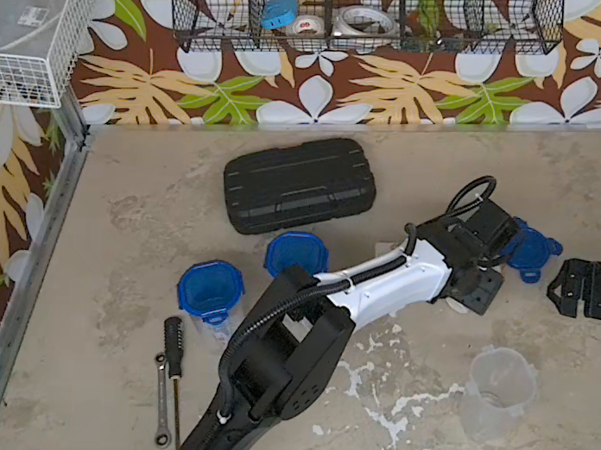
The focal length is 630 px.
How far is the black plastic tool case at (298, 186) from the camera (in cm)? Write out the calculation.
Endpoints: (225, 196), (370, 175)
Real size ≈ 25.0 cm
Size in the image = √((370 - 225)² + (196 - 175)²) = 147 px
Distance from the camera = focal length × real size / size in the image = 630 × 25.0 / 147 = 107.1 cm
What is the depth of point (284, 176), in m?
1.092
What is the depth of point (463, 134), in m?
1.238
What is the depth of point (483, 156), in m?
1.205
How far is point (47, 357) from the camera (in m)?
0.939
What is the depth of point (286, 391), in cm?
59.6
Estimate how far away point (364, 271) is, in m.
0.654
